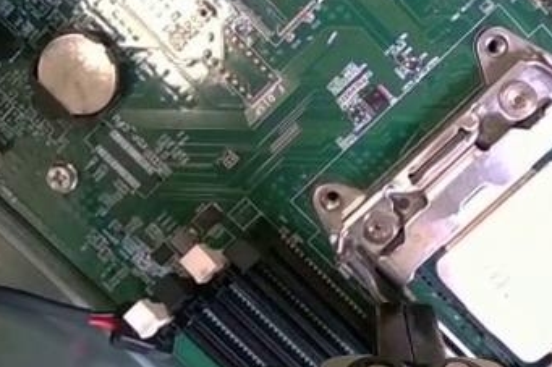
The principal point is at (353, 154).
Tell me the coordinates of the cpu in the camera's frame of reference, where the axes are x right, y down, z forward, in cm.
[4.8, 2.4, 15.6]

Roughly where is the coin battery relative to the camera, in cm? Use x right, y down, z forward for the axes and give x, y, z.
[-6.8, -2.0, 15.5]

